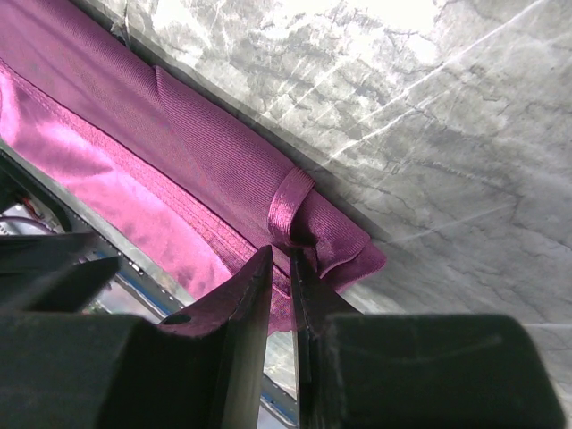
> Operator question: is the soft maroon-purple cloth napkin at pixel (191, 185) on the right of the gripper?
nope
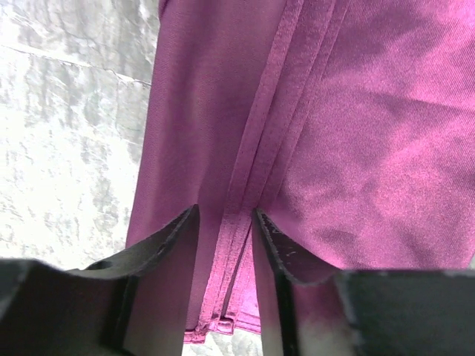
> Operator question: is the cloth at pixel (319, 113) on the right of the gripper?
yep
